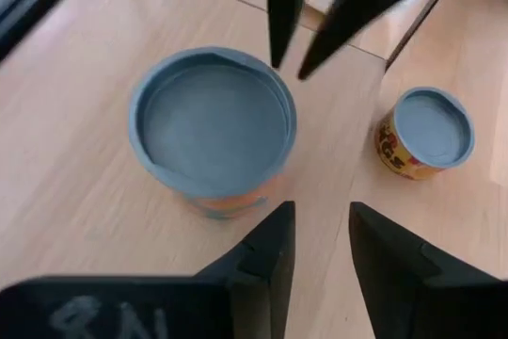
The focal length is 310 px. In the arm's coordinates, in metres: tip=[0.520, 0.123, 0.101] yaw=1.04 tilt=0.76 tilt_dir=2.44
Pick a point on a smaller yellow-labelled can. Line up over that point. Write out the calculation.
Smaller yellow-labelled can: at (425, 133)
Where the gripper would land: (295, 245)
Offset right in the image: about 0.102 m
Offset up in the image: about 0.088 m
Image right, in the arm's axes = (cos(yaw), sin(yaw)) = (cos(1.04), sin(1.04)) = (0.506, 0.862)
Image up, in the arm's axes = (-sin(yaw), cos(yaw)) = (-0.862, 0.506)
Move = offset right * image right + offset up * image up = 0.102 * (0.506, 0.862) + 0.088 * (-0.862, 0.506) = (-0.024, 0.132) m
Target = tip + move = (0.520, 0.123) + (-0.024, 0.132) = (0.496, 0.255) m
Length of the move = sqrt((-0.024)^2 + 0.132^2) = 0.134 m
Lined up before moving (within 0.02 m)? 0.134 >= 0.02, so no
